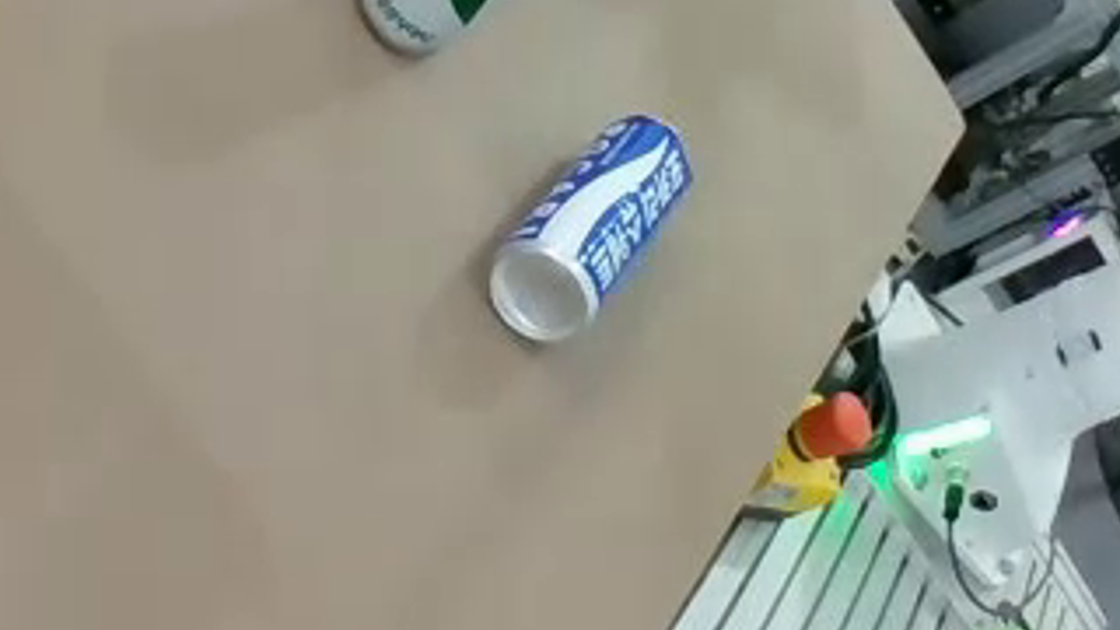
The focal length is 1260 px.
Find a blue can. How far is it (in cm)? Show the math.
Position in the image: (600, 215)
Edge pixels: (548, 193), (633, 261)
Size in the image = √((633 − 548)² + (261 − 193)²) = 109 px
Actual size ≈ 4.8 cm
Depth = focal length × actual size / size in the image = 1260 × 4.8 / 109 = 55.5 cm
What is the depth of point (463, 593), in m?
0.482
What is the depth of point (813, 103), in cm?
81.8
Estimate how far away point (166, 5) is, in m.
0.469
